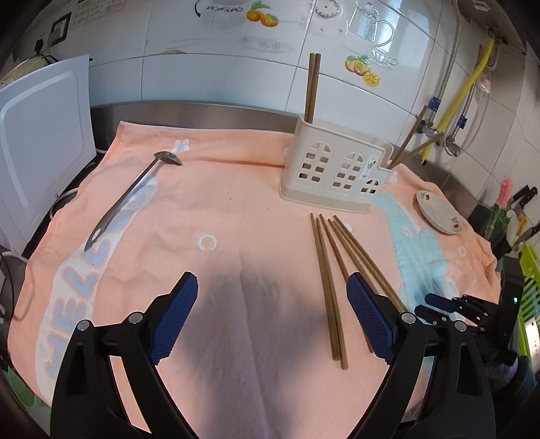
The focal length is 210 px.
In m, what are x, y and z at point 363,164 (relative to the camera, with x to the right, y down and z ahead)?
(0.154, -0.091, 0.319)

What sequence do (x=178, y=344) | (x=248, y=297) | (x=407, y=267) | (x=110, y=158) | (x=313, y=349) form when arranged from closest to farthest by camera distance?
(x=178, y=344) → (x=313, y=349) → (x=248, y=297) → (x=407, y=267) → (x=110, y=158)

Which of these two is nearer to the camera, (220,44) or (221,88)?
(220,44)

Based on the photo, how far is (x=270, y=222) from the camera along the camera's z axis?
31.8 centimetres

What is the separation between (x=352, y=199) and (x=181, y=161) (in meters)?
0.344

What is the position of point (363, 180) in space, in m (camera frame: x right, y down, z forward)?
(0.164, -0.068, 0.343)

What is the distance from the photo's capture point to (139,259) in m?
0.211

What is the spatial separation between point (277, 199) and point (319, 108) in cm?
24.2

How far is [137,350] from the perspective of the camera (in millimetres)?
50

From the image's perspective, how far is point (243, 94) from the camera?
38.0cm

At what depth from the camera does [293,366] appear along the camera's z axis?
0.170 metres

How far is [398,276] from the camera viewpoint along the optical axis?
291mm

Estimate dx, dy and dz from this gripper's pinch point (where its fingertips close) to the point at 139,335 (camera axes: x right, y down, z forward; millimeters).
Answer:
(-51, 10, -72)

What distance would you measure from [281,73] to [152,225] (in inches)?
14.72

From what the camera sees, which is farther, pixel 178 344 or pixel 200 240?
pixel 200 240

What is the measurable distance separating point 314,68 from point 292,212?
23.0 centimetres

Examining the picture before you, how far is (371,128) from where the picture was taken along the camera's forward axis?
17.95 inches

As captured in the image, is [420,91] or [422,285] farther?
[420,91]

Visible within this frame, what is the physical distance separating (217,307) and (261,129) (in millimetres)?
356

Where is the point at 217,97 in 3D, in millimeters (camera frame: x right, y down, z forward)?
(-115, -257, 377)

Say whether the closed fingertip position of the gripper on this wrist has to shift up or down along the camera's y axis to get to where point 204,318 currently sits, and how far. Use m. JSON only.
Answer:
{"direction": "down", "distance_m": 0.069}

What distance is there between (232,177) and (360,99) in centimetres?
34.8

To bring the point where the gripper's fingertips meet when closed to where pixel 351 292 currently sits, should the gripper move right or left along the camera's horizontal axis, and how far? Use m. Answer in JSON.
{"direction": "right", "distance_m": 0.046}

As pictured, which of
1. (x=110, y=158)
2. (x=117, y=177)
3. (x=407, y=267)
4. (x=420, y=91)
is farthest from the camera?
(x=420, y=91)

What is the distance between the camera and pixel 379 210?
0.427m

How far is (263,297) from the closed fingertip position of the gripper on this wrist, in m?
0.110

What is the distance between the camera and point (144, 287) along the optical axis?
0.192 meters
